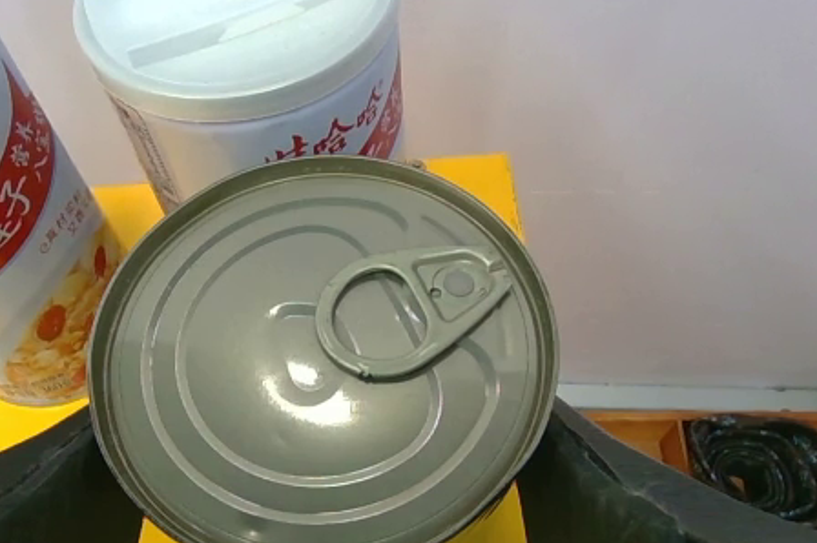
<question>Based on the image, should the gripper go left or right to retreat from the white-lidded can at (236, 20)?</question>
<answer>right</answer>
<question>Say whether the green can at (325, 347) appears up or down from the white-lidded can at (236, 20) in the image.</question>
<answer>down</answer>
